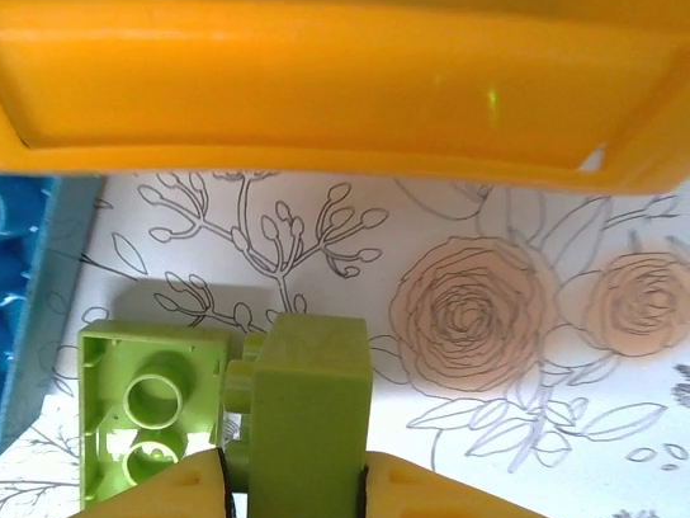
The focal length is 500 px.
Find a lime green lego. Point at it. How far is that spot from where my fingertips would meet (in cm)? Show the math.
Where the fingertips would meet: at (294, 479), depth: about 9.3 cm
Lime green lego: at (150, 378), depth: about 10.9 cm
Ahead = object depth - fingertip depth = 10.9 - 9.3 = 1.6 cm
Right of the fingertips: about -3.2 cm
Down from the fingertips: about -1.6 cm
Straight-line distance = sqrt(ahead^2 + right^2 + down^2) = sqrt(1.6^2 + (-3.2)^2 + (-1.6)^2) = 3.9 cm
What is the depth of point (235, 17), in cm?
6.1
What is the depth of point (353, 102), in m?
0.070
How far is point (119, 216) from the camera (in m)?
0.112
